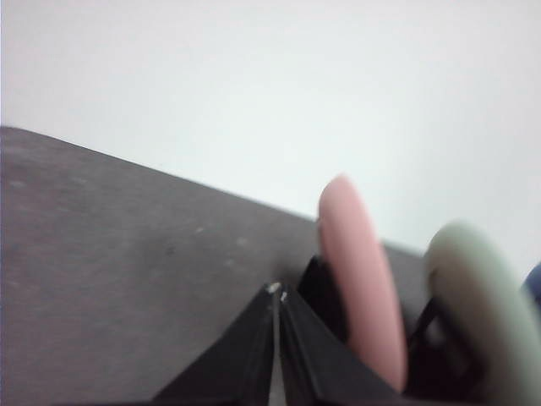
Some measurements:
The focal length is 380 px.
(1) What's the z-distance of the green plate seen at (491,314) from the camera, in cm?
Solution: 32.7 centimetres
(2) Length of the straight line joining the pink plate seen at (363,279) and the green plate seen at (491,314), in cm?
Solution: 13.4 centimetres
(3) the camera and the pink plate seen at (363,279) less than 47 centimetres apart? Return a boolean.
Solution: true
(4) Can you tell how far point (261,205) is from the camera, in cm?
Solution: 76.5 centimetres
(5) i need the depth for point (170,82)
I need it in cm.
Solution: 67.6 centimetres
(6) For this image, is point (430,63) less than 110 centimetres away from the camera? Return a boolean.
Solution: true
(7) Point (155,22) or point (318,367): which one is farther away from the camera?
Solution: point (155,22)
